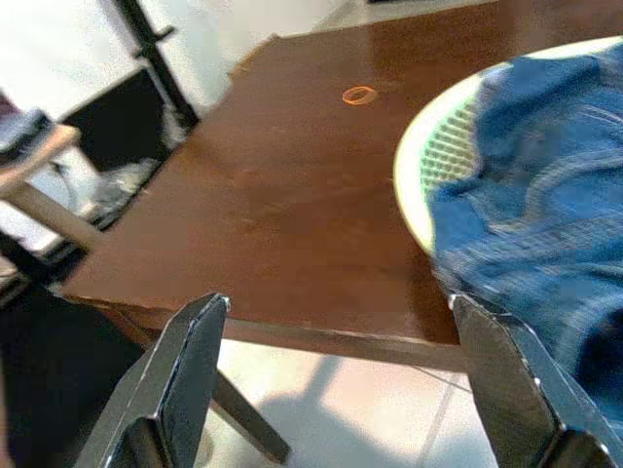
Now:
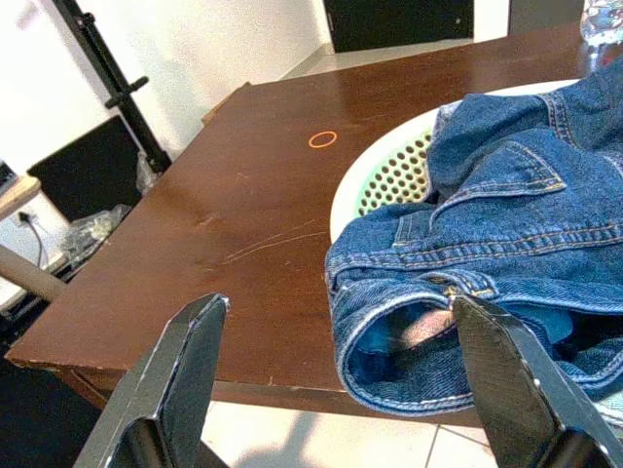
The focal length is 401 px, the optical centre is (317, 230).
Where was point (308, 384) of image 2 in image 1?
[341, 328]
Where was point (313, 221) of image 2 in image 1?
[351, 176]
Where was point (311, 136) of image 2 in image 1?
[345, 92]
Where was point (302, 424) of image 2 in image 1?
[321, 374]
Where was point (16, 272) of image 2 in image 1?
[55, 220]
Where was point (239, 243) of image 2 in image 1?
[274, 196]
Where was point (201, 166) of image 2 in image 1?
[233, 119]
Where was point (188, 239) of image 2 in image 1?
[223, 191]
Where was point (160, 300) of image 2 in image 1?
[198, 248]
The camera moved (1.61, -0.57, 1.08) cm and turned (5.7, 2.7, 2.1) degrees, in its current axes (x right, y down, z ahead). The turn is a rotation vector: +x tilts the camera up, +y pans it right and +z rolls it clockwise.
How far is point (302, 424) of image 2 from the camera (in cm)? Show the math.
Same point in image 1: (321, 374)
Lens distortion: small
Corrected for the turn = (321, 374) rotated by (-5.7, -2.7, -2.1) degrees = (308, 421)
Disparity in x = 308 − 302 = 6 px, too small to triangulate
Depth by eye ≈ 101.5 cm
